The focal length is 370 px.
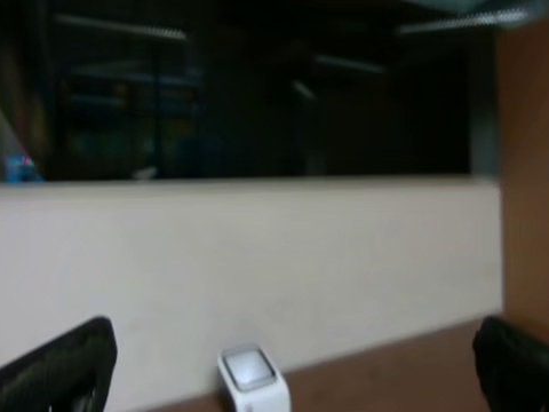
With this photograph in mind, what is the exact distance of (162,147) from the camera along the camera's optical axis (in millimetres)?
663

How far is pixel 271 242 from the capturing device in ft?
2.361

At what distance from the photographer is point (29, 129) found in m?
0.584

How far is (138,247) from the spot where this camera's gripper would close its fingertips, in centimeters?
57.1

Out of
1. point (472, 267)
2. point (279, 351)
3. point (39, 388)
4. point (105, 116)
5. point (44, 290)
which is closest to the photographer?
point (39, 388)

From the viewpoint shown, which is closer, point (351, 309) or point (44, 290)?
point (44, 290)

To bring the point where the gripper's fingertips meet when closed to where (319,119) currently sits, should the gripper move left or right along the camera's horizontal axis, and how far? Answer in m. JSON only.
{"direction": "right", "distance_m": 0.093}

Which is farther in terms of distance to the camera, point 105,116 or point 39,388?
point 105,116

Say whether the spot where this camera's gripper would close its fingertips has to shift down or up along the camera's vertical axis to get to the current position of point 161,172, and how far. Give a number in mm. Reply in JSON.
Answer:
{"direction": "up", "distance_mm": 93}

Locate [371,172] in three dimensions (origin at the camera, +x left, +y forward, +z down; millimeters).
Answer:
(-223, 843, -77)

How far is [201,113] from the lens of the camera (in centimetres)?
69.0

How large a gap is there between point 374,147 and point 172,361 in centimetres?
60.7

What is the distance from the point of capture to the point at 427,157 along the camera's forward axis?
912mm

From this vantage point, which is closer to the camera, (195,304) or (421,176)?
(195,304)

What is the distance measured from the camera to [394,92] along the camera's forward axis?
2.838ft

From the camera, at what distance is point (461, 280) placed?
3.175ft

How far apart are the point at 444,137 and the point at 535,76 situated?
0.273 m

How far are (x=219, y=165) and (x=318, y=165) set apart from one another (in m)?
0.215

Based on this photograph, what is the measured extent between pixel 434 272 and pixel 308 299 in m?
0.371

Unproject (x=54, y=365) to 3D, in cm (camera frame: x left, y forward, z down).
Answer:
(4.5, 7.8, 3.3)

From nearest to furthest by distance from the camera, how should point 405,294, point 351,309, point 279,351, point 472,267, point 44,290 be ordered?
point 44,290, point 279,351, point 351,309, point 405,294, point 472,267

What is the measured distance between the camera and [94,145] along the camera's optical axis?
62.1cm

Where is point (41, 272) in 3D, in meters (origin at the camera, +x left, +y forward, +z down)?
(0.344, 0.564, 0.099)

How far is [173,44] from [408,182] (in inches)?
23.59

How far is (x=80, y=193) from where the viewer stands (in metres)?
0.586

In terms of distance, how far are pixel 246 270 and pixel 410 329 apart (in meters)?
0.467

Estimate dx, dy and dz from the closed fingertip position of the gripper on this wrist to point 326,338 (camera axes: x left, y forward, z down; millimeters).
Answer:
(-108, 693, 248)
